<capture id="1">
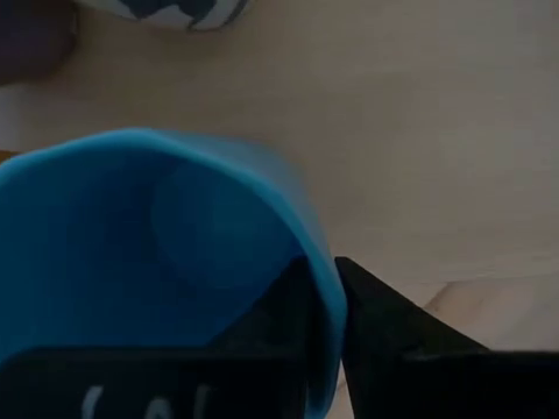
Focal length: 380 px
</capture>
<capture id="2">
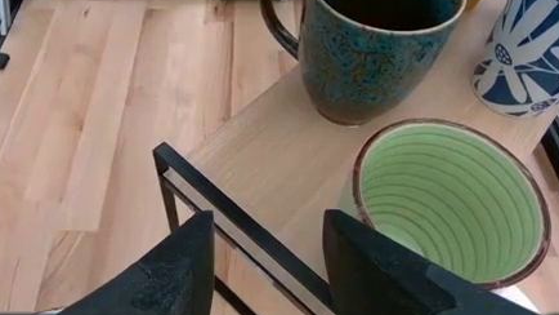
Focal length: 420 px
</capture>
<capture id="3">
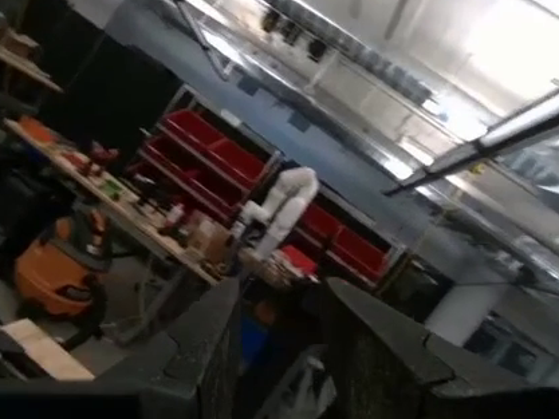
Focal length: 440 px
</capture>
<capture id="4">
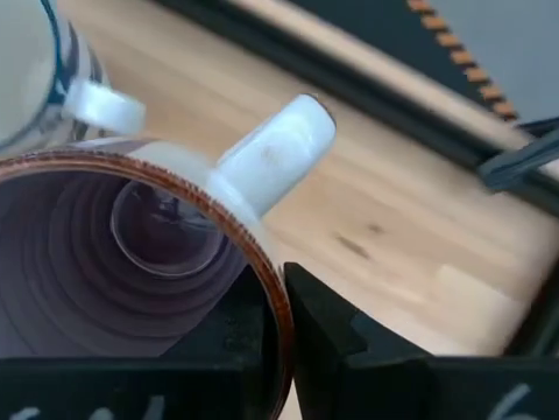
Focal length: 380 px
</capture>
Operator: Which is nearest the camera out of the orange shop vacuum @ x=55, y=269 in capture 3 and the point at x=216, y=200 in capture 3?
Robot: Looks like the orange shop vacuum @ x=55, y=269 in capture 3.
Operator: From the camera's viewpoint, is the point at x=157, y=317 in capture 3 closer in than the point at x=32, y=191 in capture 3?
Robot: No.
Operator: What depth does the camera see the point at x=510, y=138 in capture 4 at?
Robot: Roughly 279 mm.
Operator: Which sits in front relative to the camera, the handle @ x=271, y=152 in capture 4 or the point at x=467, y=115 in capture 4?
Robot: The handle @ x=271, y=152 in capture 4 is nearer.
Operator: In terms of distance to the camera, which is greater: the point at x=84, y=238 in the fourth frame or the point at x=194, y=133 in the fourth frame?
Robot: That's the point at x=194, y=133 in the fourth frame.
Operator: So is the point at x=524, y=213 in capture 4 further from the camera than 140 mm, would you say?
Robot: Yes.
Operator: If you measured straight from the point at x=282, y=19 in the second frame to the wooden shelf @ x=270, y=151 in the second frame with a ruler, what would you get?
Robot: The distance is about 377 mm.
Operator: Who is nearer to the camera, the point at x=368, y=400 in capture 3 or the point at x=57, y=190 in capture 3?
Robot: The point at x=368, y=400 in capture 3, I think.
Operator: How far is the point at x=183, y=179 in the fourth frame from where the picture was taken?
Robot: Maybe 73 mm.
